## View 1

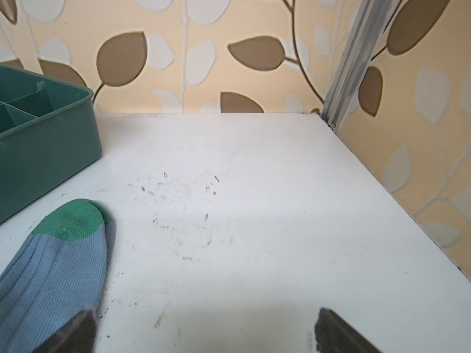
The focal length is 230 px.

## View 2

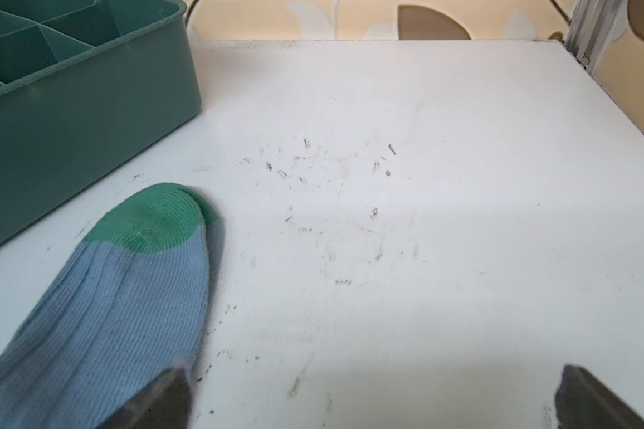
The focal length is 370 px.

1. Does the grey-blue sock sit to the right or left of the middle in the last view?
left
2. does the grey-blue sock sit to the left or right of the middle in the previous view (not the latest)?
left
